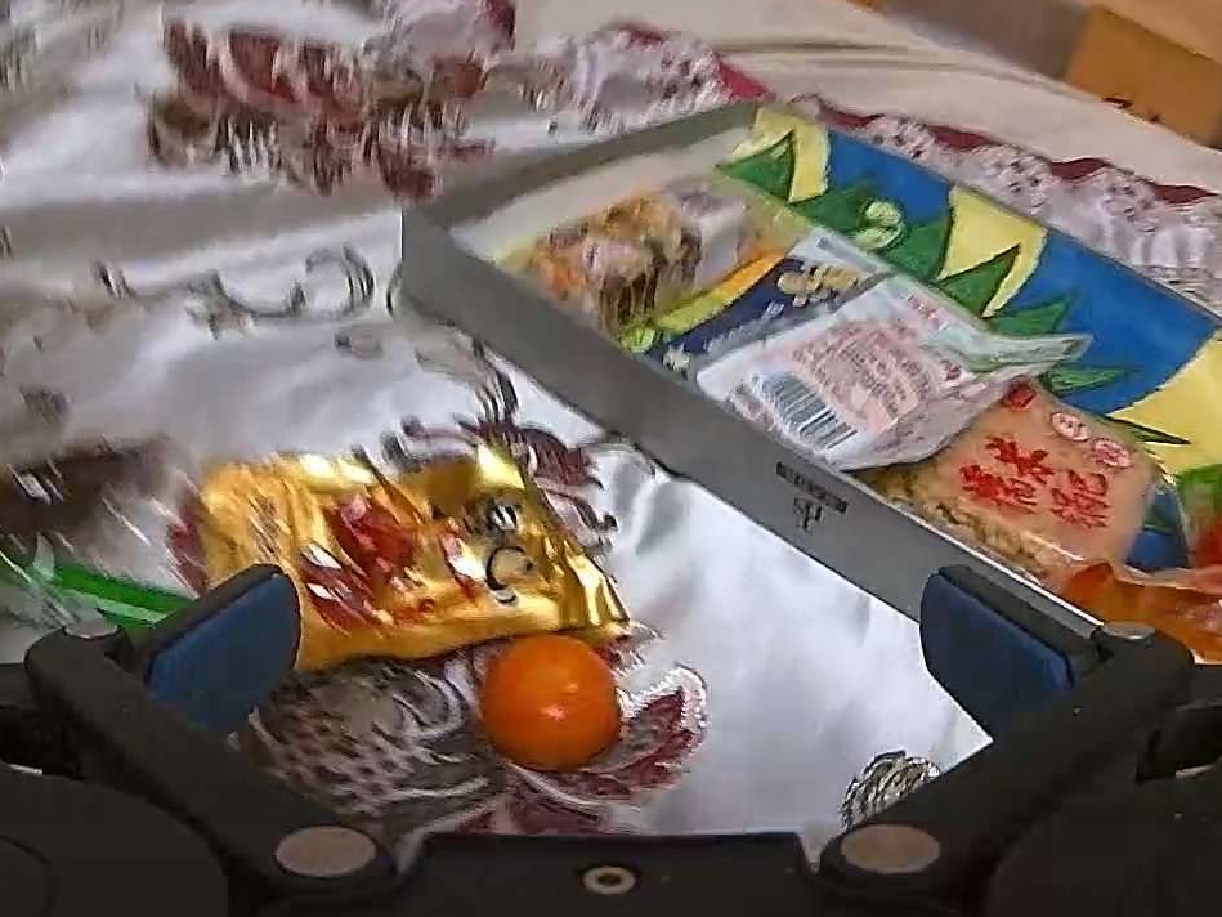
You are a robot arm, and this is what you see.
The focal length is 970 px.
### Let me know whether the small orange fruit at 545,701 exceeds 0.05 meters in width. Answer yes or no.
no

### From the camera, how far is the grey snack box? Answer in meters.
0.256

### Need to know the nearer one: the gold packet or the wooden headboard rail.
gold packet

